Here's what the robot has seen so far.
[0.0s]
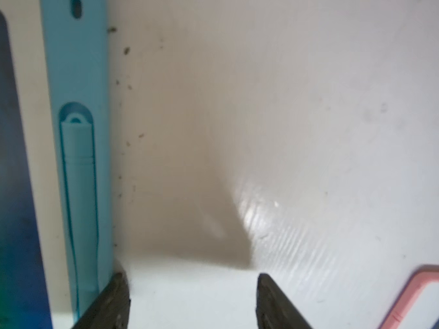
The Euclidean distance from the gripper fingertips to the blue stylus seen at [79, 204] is 0.06 meters.
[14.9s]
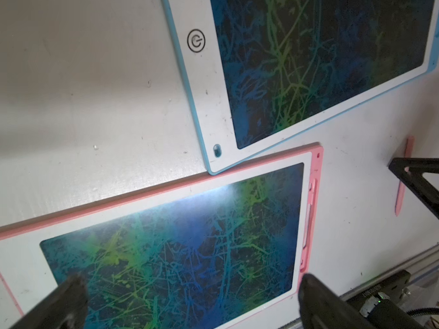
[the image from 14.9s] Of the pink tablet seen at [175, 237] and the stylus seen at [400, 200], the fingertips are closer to the pink tablet.
